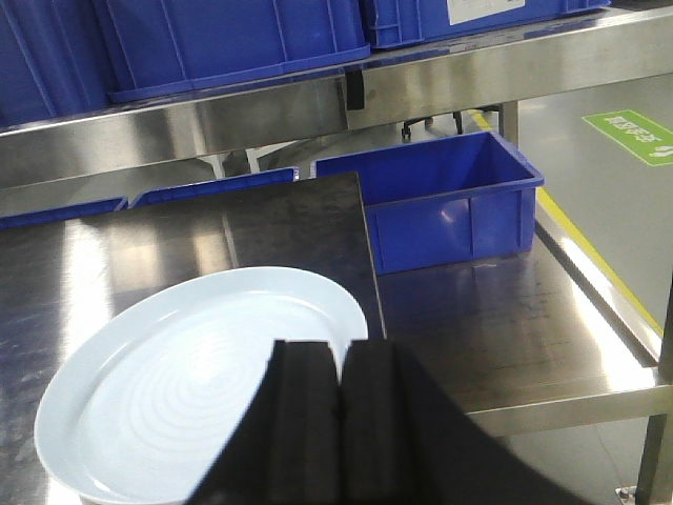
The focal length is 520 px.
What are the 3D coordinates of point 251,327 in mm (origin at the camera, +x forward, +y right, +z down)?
(348, -56, 61)

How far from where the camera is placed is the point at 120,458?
0.272 meters

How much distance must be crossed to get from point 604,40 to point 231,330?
1.457 feet

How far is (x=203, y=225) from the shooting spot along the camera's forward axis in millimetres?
515

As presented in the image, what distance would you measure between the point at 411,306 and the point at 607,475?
48.6cm

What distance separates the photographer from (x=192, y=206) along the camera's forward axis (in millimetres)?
560

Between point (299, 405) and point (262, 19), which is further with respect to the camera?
point (262, 19)

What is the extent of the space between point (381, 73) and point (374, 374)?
0.479 m

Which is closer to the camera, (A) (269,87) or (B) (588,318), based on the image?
(A) (269,87)

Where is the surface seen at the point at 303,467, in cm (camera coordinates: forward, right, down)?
(7.8, -0.5, 3.4)

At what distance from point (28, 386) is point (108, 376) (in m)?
0.058

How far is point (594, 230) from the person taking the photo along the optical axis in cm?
175.7

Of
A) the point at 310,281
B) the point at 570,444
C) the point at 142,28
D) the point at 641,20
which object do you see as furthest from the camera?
the point at 570,444

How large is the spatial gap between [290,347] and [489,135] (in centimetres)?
125.7

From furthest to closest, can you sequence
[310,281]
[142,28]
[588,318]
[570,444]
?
[570,444] > [588,318] > [142,28] > [310,281]

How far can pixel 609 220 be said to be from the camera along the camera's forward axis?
1.794 metres

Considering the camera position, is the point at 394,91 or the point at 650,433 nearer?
the point at 394,91

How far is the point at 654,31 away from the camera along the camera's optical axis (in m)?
0.514

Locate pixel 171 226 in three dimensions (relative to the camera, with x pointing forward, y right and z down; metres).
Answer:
(0.525, -0.164, -0.008)

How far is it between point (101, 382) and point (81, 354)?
0.021 metres

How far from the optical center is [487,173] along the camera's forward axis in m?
1.288

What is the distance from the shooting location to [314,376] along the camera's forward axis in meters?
0.099

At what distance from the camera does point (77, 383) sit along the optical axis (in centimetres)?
31.1
